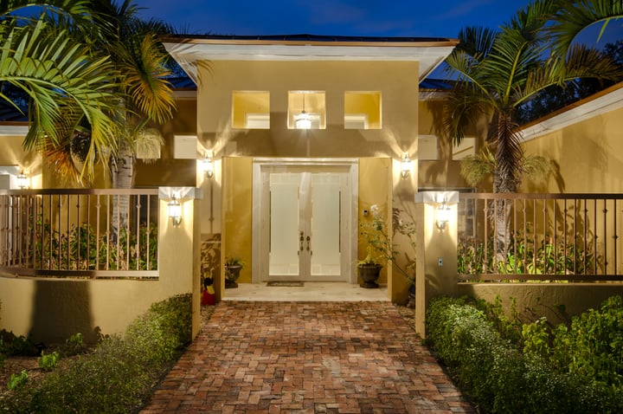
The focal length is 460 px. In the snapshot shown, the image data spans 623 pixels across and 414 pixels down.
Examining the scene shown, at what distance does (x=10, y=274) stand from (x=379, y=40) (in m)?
7.66

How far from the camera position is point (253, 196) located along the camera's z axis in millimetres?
11422

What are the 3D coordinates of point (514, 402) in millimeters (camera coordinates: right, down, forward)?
(1703, 1638, 3895)

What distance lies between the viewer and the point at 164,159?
11734 mm

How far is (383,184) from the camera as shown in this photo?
11500 mm

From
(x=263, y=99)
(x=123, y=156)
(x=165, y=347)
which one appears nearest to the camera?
(x=165, y=347)

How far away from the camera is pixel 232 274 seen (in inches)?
414

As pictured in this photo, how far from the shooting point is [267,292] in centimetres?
1010

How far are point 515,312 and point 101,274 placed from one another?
249 inches

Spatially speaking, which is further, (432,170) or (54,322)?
(432,170)

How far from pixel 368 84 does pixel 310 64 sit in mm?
1224

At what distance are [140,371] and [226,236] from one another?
21.4 ft

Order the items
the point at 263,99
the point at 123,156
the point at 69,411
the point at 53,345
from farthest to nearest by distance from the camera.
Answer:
the point at 263,99 → the point at 123,156 → the point at 53,345 → the point at 69,411

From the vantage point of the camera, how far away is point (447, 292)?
273 inches

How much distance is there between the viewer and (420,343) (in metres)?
6.86

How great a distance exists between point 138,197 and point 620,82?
7795 mm

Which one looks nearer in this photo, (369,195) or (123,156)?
(123,156)

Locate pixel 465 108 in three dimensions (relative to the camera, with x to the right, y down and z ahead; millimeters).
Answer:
(3179, -2033, 9602)

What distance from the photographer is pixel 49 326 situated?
7.34 m

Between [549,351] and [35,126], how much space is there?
20.9 feet

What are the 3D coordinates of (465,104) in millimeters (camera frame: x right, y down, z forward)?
(3109, -2076, 9391)

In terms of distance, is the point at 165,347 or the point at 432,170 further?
the point at 432,170

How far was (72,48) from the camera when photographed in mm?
4418
